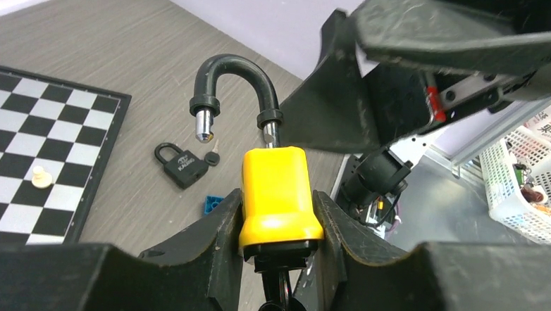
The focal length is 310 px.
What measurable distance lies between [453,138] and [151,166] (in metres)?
0.72

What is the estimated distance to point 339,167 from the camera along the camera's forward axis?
25.74 inches

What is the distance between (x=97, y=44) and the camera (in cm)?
61.6

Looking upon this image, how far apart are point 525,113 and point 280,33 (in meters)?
0.59

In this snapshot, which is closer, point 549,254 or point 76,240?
point 549,254

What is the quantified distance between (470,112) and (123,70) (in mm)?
616

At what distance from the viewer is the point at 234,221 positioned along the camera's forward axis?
0.355ft

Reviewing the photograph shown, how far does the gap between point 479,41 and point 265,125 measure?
0.08m

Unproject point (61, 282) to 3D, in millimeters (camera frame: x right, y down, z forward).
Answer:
(-23, 13, 32)

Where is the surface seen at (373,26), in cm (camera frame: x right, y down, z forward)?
(2.8, -3.7, 8.5)

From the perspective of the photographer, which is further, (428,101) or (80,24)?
(80,24)

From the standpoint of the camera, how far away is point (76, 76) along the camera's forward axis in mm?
553

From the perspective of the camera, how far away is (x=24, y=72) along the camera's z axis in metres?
0.50

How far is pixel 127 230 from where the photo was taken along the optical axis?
0.43 meters

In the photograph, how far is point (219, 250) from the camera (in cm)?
8.6

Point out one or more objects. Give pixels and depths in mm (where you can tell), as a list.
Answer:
- white pawn (37, 174): 394 mm
- small black padlock (180, 164): 496 mm
- dark key (287, 300)

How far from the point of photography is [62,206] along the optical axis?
15.82 inches
